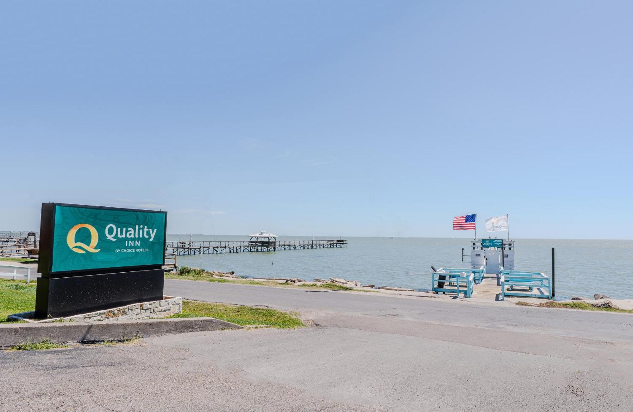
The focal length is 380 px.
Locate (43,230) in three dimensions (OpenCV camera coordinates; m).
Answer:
(-6.09, 0.54, 8.53)

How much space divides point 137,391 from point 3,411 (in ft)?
4.47

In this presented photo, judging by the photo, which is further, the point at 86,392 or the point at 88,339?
the point at 88,339

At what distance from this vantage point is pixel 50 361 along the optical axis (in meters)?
6.02

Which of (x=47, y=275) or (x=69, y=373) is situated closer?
(x=69, y=373)

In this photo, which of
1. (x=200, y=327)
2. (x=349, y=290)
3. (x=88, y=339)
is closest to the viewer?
(x=88, y=339)

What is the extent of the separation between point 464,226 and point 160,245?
25.0 metres

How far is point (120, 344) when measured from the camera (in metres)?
7.45

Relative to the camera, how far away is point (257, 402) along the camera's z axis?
16.0 feet

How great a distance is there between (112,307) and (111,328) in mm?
2014

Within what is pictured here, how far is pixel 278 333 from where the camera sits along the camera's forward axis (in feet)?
30.4

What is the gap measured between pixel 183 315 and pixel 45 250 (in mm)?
3810

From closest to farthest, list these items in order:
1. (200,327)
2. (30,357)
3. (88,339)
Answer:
(30,357), (88,339), (200,327)

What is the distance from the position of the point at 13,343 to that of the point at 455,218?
98.4ft

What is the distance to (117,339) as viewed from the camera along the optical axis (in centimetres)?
780

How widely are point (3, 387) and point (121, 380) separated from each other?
1341mm

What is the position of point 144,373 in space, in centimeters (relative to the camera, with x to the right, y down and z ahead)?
(-259, 251, 575)

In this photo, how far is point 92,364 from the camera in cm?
598

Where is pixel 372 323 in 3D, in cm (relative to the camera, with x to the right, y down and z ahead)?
(160, 338, 1105)

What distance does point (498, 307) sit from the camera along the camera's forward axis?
48.9 feet

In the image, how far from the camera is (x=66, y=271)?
28.5ft

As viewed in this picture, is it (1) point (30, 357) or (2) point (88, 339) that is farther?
(2) point (88, 339)

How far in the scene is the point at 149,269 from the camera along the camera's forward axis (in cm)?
1089
